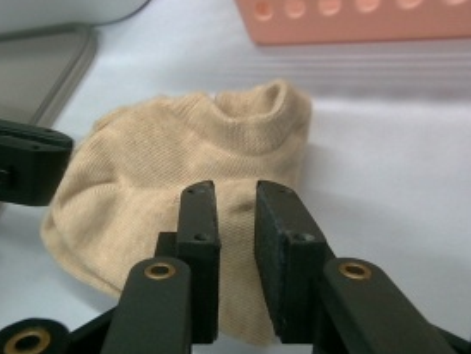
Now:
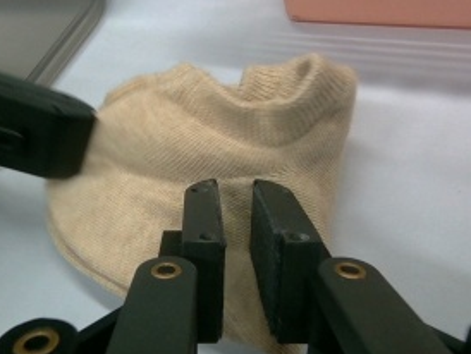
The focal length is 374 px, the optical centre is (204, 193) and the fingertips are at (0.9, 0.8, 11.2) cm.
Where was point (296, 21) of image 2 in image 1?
[259, 46]
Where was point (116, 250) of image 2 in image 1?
[118, 260]
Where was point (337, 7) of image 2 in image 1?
[290, 32]
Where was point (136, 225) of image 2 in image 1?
[134, 237]
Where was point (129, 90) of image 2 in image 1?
[118, 117]
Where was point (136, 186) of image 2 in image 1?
[136, 199]
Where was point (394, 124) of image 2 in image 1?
[344, 130]
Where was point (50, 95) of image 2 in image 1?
[33, 135]
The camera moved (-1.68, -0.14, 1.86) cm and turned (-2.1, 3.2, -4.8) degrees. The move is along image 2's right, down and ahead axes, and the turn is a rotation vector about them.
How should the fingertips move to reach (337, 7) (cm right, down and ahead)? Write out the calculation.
Same point in image 1: (290, 32)
Lens distortion: small
With the camera's turn undone = (290, 32) rotated by (2.1, -3.2, 4.8) degrees = (283, 25)
Disparity in x = 283 - 337 = -54 px
Pixels from centre = 283 - 204 = 79 px
Depth = (focal length * move right - pixels from centre * move ahead) / disparity = (374 * (-1.68) - 79 * 1.86) / (-54) = (-628.32 - 146.94) / (-54) = -775.26 / (-54) = 14.4 cm
Right of the camera = (x - centre x) * depth / focal length = (337 - 204) * 14.4 / 374 = 5.1 cm
Down from the camera = (y - centre y) * depth / focal length = (7 - 193) * 14.4 / 374 = -7.2 cm
From the fingertips = (right, down, depth) - fingertips = (5.1, -7.2, 14.4) - (0.9, 0.8, 11.2) = (4.2, -8.0, 3.2) cm
Would the fingertips close on that exact spot? no
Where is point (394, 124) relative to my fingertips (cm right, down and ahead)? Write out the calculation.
Same point in image 1: (344, 130)
Lens distortion: small
With the camera's turn undone = (344, 130) rotated by (2.1, -3.2, 4.8) degrees = (327, 128)
Disparity in x = 327 - 394 = -67 px
Pixels from centre = 327 - 204 = 123 px
Depth = (focal length * move right - pixels from centre * move ahead) / disparity = (374 * (-1.68) - 123 * 1.86) / (-67) = (-628.32 - 228.78) / (-67) = -857.1 / (-67) = 12.8 cm
Right of the camera = (x - centre x) * depth / focal length = (394 - 204) * 12.8 / 374 = 6.5 cm
Down from the camera = (y - centre y) * depth / focal length = (124 - 193) * 12.8 / 374 = -2.4 cm
From the fingertips = (right, down, depth) - fingertips = (6.5, -2.4, 12.8) - (0.9, 0.8, 11.2) = (5.6, -3.2, 1.6) cm
Would the fingertips close on that exact spot? no
